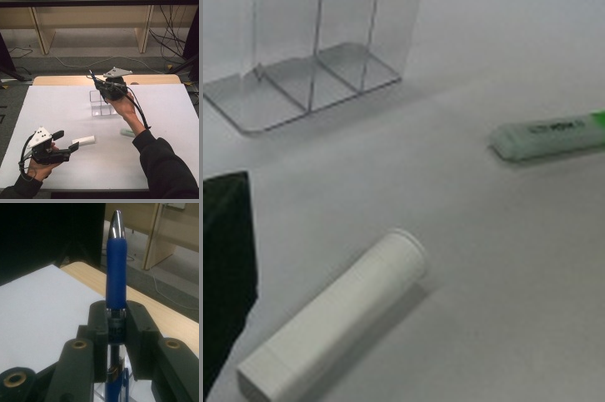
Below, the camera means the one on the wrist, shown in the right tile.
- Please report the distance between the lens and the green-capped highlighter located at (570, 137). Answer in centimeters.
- about 34.4 centimeters
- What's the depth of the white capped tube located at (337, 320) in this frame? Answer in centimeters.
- about 21.0 centimeters
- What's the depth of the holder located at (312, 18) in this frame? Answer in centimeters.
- about 28.1 centimeters
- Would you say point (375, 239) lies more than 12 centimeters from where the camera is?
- yes
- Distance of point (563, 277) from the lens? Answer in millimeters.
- about 273 millimeters
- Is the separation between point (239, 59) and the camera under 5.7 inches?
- no
